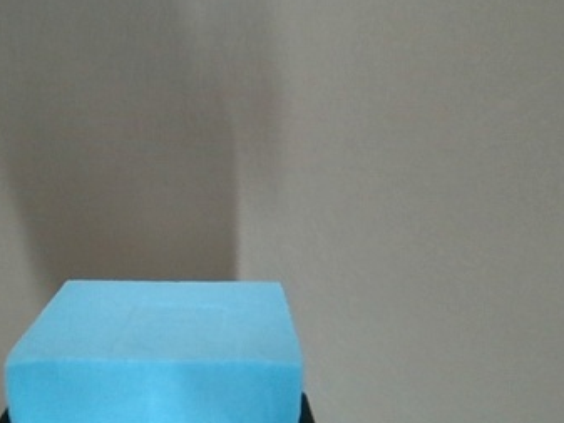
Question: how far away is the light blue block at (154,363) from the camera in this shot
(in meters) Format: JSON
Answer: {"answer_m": 0.128}

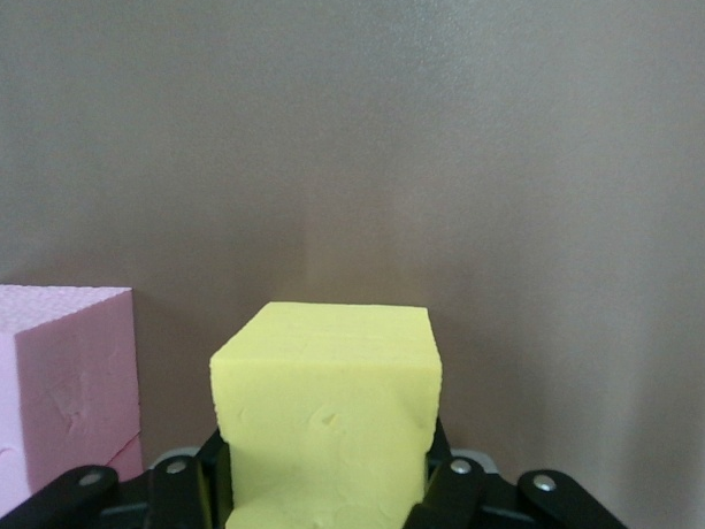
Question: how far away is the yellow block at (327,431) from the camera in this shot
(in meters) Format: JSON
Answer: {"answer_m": 0.120}

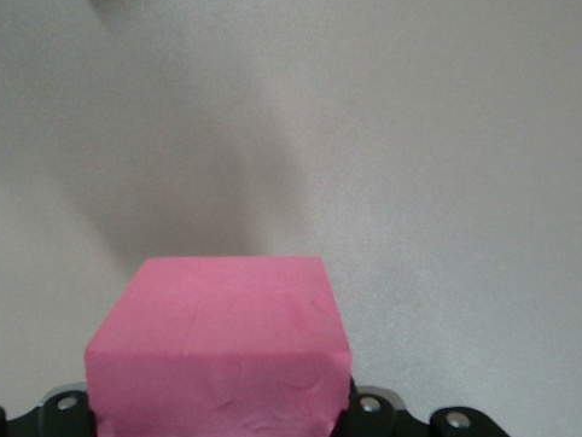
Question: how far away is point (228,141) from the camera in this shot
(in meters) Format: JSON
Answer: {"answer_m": 0.216}

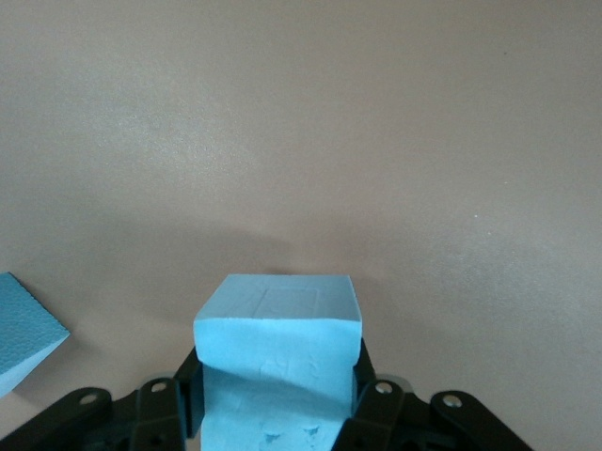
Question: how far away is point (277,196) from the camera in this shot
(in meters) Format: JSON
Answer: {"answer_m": 0.236}

